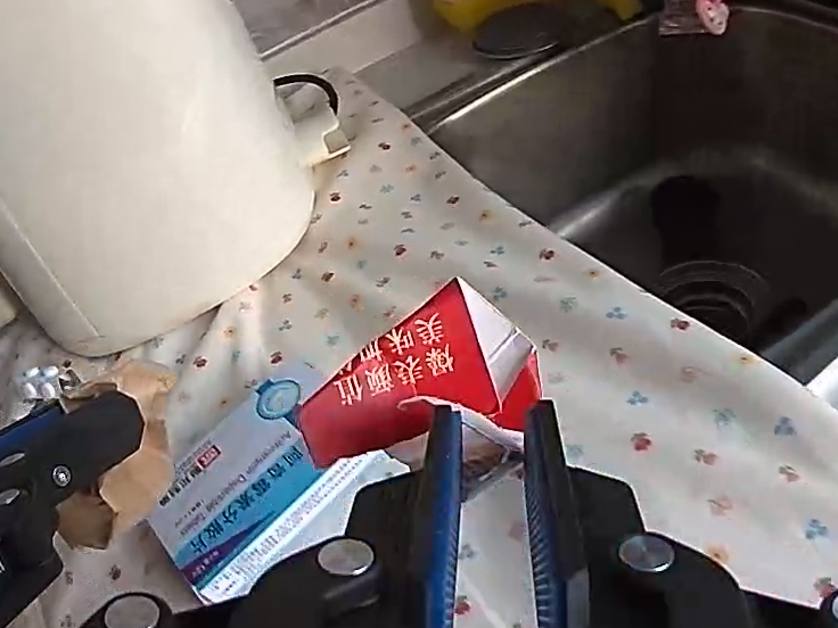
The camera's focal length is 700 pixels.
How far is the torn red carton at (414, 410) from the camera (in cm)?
16.6
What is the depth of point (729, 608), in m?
0.063
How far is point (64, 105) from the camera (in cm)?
29.5
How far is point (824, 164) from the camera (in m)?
0.507
